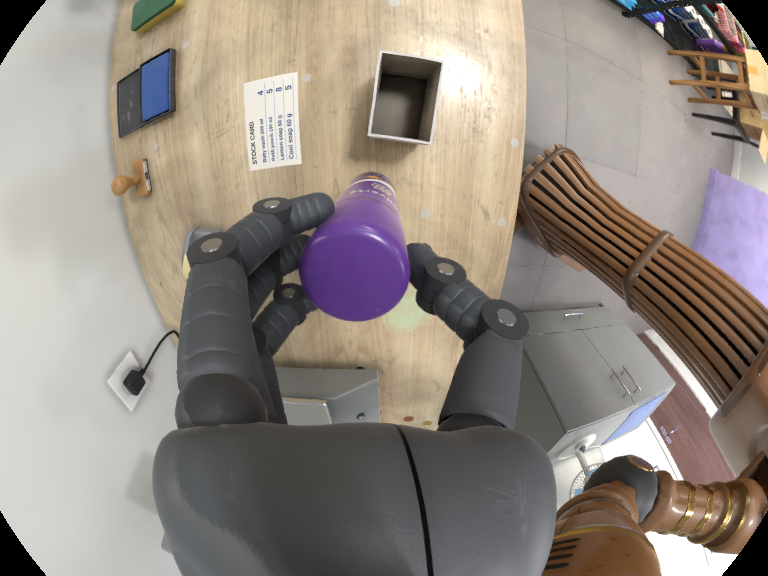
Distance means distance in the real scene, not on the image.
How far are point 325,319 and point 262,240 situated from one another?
0.367m

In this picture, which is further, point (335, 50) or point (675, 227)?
point (675, 227)

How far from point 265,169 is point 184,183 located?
5.73 inches

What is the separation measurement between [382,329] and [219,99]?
44.3 cm

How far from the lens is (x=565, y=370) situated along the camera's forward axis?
99.8cm

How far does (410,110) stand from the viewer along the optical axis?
278 mm

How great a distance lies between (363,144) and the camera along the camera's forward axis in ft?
0.990

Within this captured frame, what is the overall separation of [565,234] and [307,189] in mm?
903

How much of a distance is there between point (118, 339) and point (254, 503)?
55.4 cm

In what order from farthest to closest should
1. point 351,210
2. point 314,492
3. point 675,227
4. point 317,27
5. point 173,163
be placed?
point 675,227 > point 173,163 > point 317,27 > point 351,210 > point 314,492

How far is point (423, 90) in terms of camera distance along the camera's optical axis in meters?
0.264

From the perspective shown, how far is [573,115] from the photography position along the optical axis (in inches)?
35.36

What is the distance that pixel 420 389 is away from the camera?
21.33 inches

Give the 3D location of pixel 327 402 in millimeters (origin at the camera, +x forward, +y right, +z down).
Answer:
(427, -98, 198)

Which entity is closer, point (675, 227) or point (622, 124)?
point (622, 124)

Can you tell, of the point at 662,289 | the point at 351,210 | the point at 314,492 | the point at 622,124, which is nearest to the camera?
the point at 314,492

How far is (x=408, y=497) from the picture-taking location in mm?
25

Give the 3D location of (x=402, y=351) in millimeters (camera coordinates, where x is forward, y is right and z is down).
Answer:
(480, 34, 116)

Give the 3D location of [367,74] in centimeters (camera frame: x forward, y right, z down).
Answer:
(25.4, -2.0, -26.1)

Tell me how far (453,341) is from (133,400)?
0.628 meters

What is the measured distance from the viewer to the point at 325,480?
0.026 meters

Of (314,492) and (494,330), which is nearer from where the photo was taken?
(314,492)

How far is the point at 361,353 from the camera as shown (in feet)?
1.578
